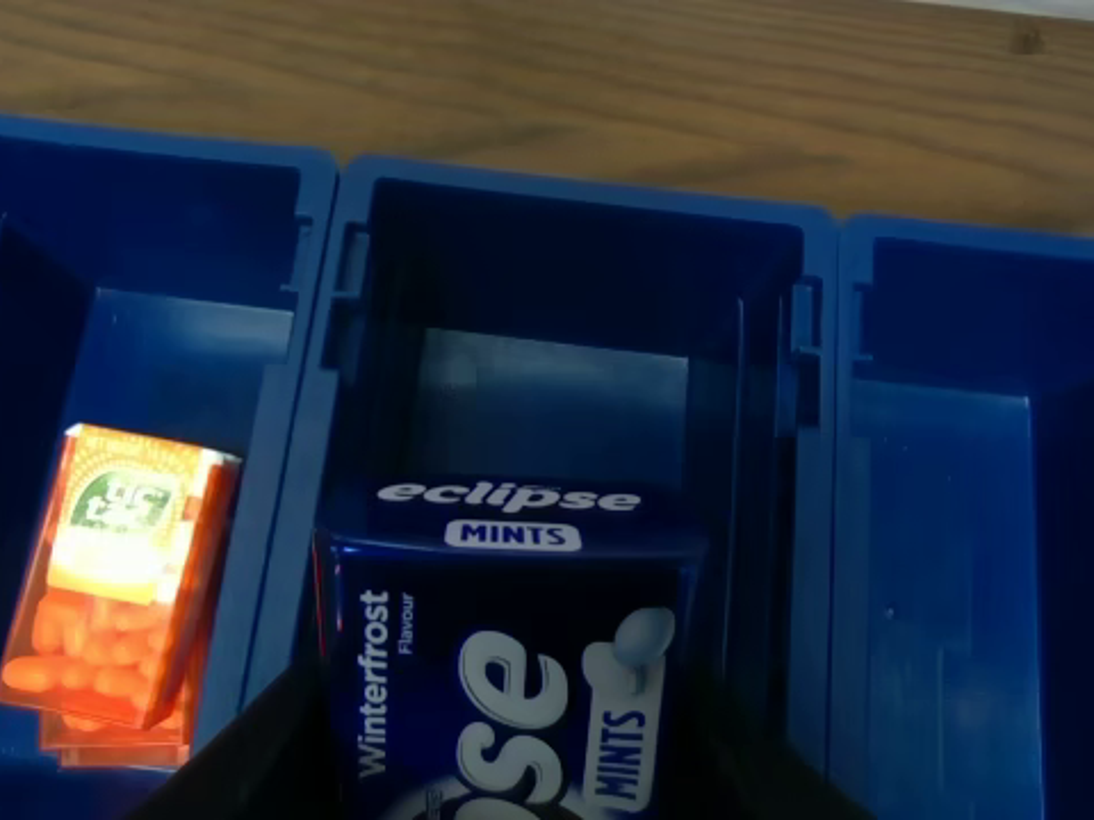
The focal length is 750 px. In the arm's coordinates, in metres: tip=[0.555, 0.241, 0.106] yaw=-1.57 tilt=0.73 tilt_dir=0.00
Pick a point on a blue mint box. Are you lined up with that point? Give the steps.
Blue mint box: at (509, 650)
Going straight down, the gripper lands at: (510, 646)
Error right in the picture ≈ -0.001 m
Error up in the picture ≈ 0.002 m
Picture right, in the arm's axes = (cos(yaw), sin(yaw)) = (cos(-1.57), sin(-1.57)) = (0.001, -1.000)
Picture up, in the arm's axes = (-sin(yaw), cos(yaw)) = (1.000, 0.001)
Move = error right × picture right + error up × picture up = -0.001 × (0.001, -1.000) + 0.002 × (1.000, 0.001) = (0.002, 0.001) m
New position = tip + move = (0.555, 0.241) + (0.002, 0.001) = (0.557, 0.242) m
Distance to move = √(0.002² + 0.001²) = 0.002 m
Lined up (within 0.02 m)? 0.002 < 0.02, so yes
